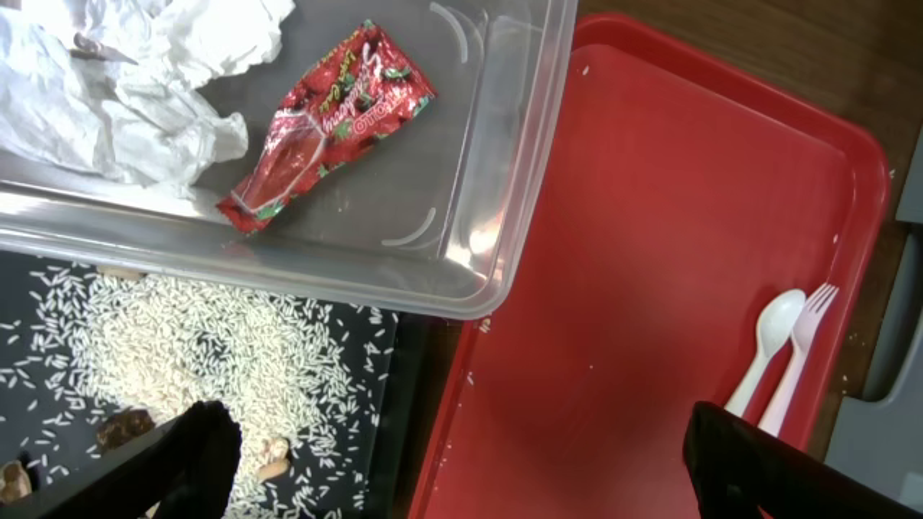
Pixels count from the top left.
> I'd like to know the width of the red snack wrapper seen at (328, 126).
Approx. 4.5 cm.
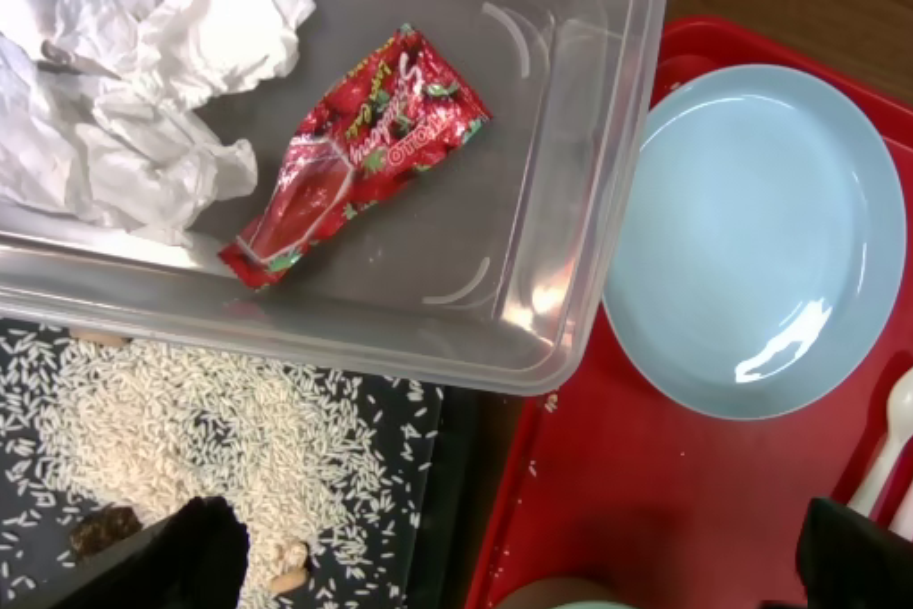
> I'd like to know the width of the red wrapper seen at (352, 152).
Approx. 4.5 cm.
